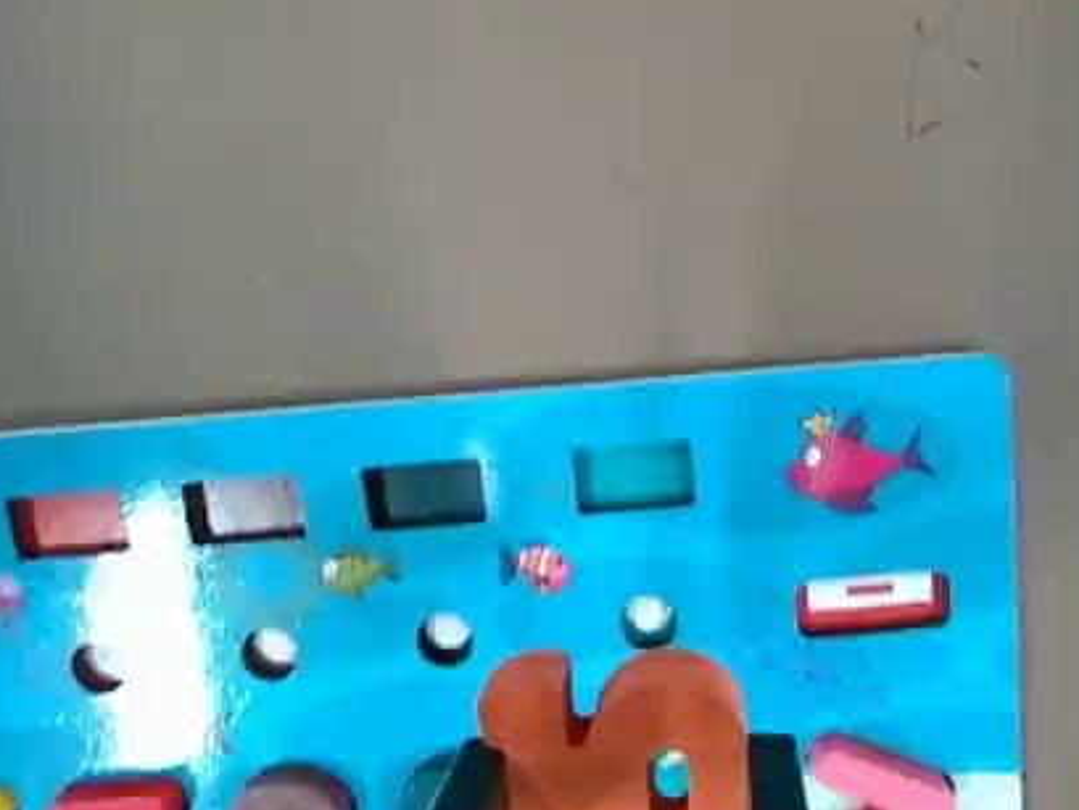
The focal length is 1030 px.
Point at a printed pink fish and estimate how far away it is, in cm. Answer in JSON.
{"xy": [544, 568], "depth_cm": 22.4}
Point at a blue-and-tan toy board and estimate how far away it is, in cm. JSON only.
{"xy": [146, 639], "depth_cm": 22.5}
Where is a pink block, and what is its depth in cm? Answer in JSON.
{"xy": [908, 800], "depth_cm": 22.8}
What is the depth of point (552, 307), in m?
0.216
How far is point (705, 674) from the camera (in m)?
0.150
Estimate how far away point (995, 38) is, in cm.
20.8
